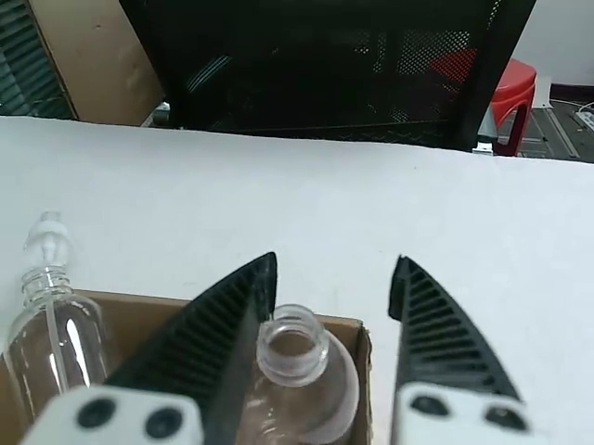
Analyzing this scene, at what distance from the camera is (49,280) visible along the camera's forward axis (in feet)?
0.994

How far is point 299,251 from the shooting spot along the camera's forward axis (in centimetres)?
32.3

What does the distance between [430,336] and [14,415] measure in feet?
0.662

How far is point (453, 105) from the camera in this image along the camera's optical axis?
57.6cm

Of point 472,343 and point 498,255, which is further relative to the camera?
point 498,255

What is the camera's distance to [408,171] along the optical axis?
16.13 inches

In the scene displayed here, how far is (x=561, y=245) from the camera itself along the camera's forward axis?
327 mm

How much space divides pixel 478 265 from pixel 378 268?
0.242ft

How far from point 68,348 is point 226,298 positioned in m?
0.119

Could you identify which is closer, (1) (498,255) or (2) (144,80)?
(1) (498,255)

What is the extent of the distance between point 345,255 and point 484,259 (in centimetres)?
10.3

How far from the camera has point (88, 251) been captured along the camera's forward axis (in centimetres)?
32.6

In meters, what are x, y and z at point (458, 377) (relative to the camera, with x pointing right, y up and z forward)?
(0.031, -0.031, 0.083)

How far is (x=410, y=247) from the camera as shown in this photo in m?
0.326

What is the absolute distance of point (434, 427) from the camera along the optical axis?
0.230ft

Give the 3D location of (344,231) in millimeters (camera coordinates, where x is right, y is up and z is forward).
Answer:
(34, -7, 342)

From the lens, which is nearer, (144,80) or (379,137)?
(379,137)
